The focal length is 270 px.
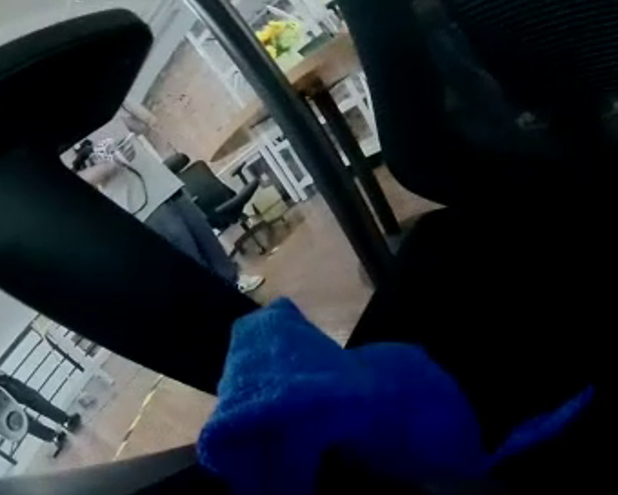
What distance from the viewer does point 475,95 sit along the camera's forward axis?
170 mm

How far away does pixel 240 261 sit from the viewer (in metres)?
2.182

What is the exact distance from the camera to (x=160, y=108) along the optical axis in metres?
3.022

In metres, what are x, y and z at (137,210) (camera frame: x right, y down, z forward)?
(-0.799, -0.203, 1.177)

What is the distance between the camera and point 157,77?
2.849 m

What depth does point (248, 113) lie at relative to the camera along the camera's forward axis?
54.8 centimetres

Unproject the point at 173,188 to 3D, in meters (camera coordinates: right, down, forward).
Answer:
(-0.648, -0.306, 1.266)

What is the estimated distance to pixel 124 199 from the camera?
1.151 m

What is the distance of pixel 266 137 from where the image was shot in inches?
95.08

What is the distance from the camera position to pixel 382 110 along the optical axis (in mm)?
202

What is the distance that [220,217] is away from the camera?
203.7 centimetres
